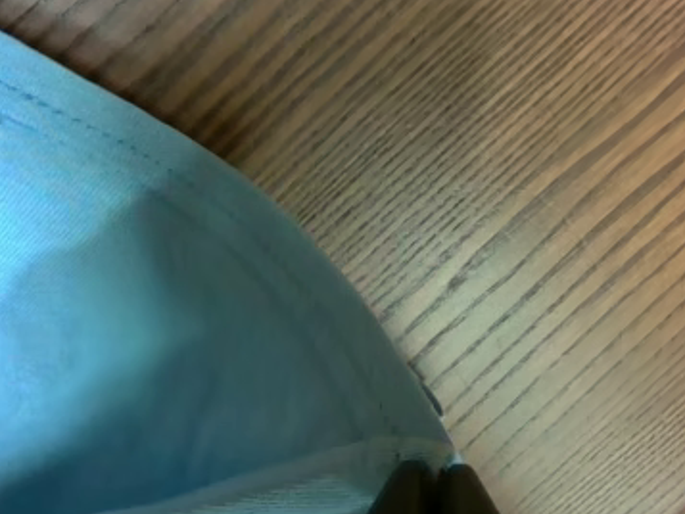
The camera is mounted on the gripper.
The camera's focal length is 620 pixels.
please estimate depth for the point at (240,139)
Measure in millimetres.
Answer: Maybe 167 millimetres.
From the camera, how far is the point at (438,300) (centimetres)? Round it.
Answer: Roughly 20 centimetres.
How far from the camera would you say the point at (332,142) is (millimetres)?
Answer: Approximately 171 millimetres.
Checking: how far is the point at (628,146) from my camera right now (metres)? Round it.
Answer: 0.18 metres.
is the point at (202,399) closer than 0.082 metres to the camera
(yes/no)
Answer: no
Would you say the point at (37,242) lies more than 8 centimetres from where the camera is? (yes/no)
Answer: yes
